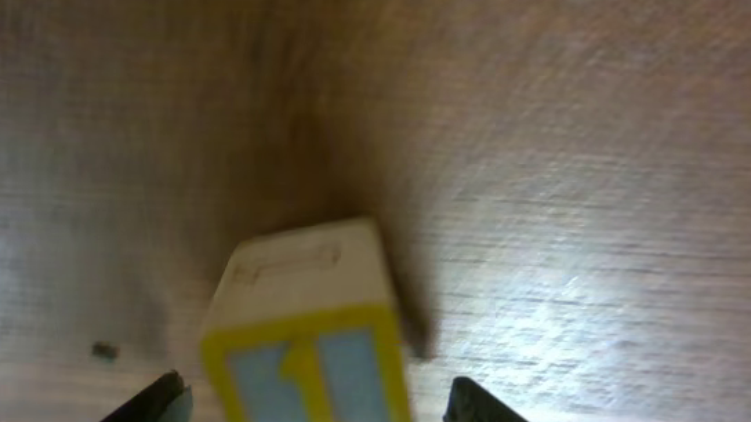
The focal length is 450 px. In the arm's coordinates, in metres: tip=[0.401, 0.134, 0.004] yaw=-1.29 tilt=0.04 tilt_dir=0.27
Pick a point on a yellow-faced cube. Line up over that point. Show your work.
Yellow-faced cube: pixel (301, 339)
Going straight down, the gripper lands at: (313, 398)
Offset right in the image ≈ -0.001 m
Offset up in the image ≈ 0.027 m
Image right, in the arm's axes = (cos(yaw), sin(yaw)) = (cos(-1.29), sin(-1.29)) = (0.277, -0.961)
Image up, in the arm's axes = (-sin(yaw), cos(yaw)) = (0.961, 0.277)
Move = offset right × image right + offset up × image up = -0.001 × (0.277, -0.961) + 0.027 × (0.961, 0.277) = (0.026, 0.008) m
Goal = tip + move = (0.401, 0.134) + (0.026, 0.008) = (0.427, 0.142) m
Length of the move = √(0.026² + 0.008²) = 0.027 m
Lined up before the move (within 0.02 m)? 0.027 ≥ 0.02, so no
